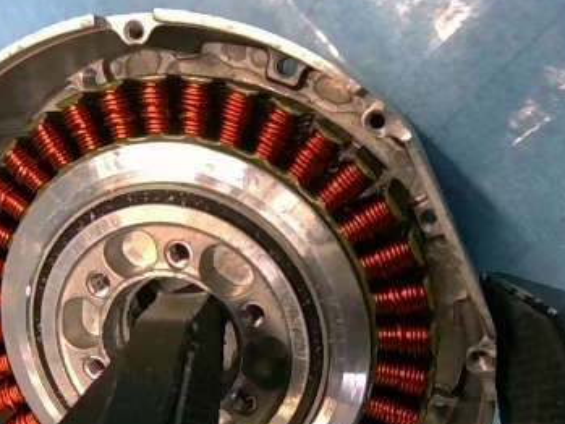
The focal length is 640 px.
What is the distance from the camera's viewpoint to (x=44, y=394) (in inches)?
4.40

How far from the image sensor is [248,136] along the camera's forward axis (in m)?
0.10

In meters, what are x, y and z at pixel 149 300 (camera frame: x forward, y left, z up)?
(0.109, 0.023, -0.015)

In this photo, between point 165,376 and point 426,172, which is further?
point 426,172

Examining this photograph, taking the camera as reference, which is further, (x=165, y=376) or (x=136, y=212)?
(x=136, y=212)

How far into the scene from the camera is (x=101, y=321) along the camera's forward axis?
0.11 metres

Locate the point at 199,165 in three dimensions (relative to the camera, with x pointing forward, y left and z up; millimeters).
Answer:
(98, 13, 7)

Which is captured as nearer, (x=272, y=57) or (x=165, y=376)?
(x=165, y=376)

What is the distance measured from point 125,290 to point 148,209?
0.01 meters

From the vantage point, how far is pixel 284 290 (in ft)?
0.32

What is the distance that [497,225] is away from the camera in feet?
0.35

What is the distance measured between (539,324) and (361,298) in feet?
0.09

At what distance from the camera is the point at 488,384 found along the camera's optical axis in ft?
0.32

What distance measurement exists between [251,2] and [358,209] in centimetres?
4.3

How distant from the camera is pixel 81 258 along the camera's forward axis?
4.14 inches

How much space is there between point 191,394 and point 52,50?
0.201 feet

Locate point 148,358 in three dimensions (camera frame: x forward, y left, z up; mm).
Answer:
(81, 17, -19)

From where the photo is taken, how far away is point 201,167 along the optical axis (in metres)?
0.10

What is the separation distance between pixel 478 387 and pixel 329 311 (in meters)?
0.03

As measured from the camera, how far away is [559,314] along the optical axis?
8.3cm

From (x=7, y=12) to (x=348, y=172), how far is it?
0.262ft
